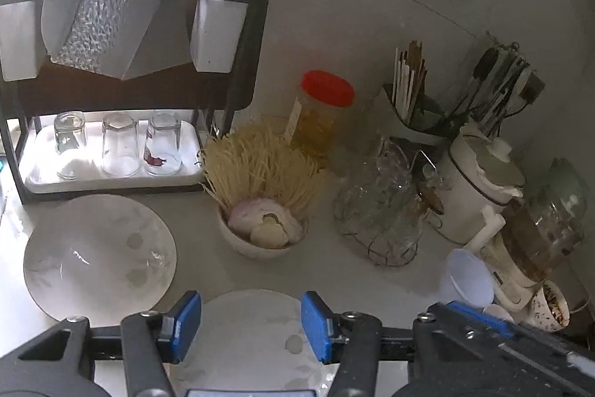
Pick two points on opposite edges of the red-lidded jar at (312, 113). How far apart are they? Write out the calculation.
True size ≈ 8.1 cm
Edge pixels: (293, 105), (338, 125)
Apparent size = sqrt((338 - 293)^2 + (125 - 105)^2) = 49 px
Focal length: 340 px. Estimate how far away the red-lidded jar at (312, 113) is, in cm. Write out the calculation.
Depth = focal length * true size / apparent size = 340 * 8.1 / 49 = 56.2 cm
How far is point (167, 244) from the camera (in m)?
0.388
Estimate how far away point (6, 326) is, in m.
0.288
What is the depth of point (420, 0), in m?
0.447
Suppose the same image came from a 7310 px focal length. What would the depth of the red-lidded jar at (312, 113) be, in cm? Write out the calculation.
Depth = focal length * true size / apparent size = 7310 * 8.1 / 49 = 1208.4 cm
